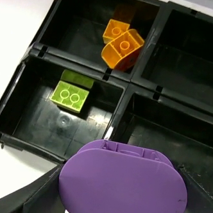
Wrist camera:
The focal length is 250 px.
Looking at the yellow-green brick at pixel 73,93, how wide is it in cm? Answer in JSON.
=> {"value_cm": 4.6}
Give an estimate of the distance between the yellow-green brick at pixel 73,93 and the rounded purple brick at pixel 122,189. Give it in cm. Answer in JSON.
=> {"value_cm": 26.6}
What's the camera's distance to the yellow-green brick at pixel 73,93 in cm? Answer in JSON.
=> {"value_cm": 35.9}
At what distance from the camera does the rounded purple brick at pixel 122,189 appear in cm? Answer in JSON.
=> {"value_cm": 11.5}
